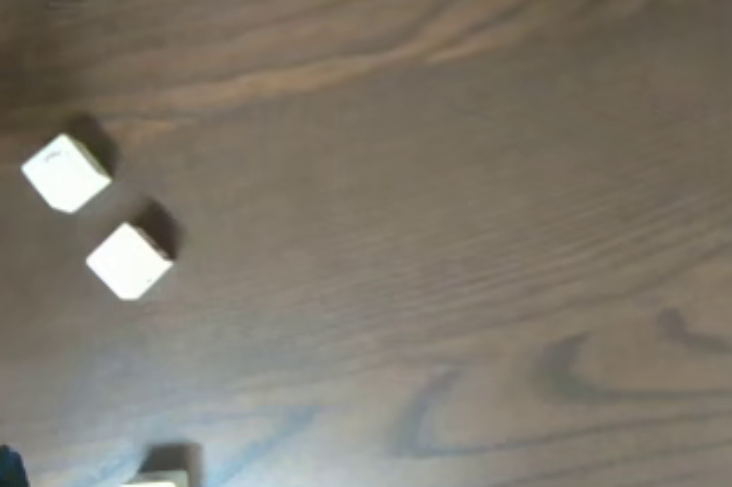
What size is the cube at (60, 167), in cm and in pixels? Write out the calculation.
Real span ≈ 3.8 cm
Edge pixels: (44, 147), (88, 201)
Apparent span = √((88 − 44)² + (201 − 147)²) = 70 px
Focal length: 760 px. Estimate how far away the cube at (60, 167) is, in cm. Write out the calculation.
Distance = focal length × real span ÷ apparent span = 760 × 3.8 ÷ 70 = 41.3 cm
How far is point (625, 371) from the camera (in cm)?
44.3
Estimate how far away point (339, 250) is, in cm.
44.6
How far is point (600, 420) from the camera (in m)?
0.440
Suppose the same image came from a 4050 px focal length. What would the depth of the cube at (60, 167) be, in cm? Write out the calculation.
Distance = focal length × real span ÷ apparent span = 4050 × 3.8 ÷ 70 = 219.9 cm
